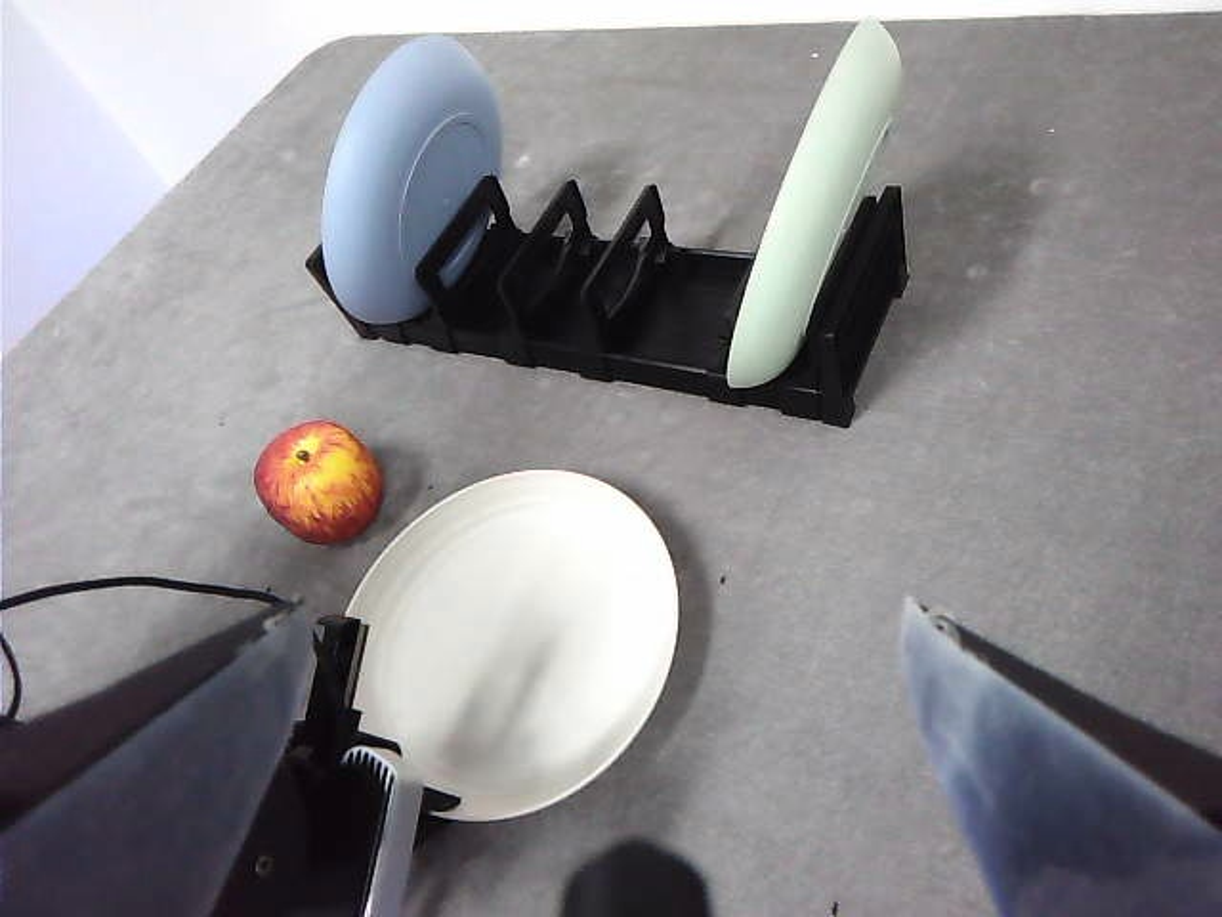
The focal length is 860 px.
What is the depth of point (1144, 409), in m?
0.45
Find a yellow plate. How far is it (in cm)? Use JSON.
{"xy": [516, 640], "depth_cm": 48.2}
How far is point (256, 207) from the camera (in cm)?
85.4
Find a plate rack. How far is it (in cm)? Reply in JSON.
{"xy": [631, 318], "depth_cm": 59.5}
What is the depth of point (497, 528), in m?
0.52
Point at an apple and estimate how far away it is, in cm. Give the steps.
Location: (321, 480)
Endpoints: (274, 437), (365, 527)
Apparent size = √((365 - 274)² + (527 - 437)²) = 128 px
Physical size ≈ 8.0 cm
Depth = focal length · physical size / apparent size = 860 · 8.0 / 128 = 53.8 cm
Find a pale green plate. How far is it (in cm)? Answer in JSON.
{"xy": [823, 203], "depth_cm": 38.1}
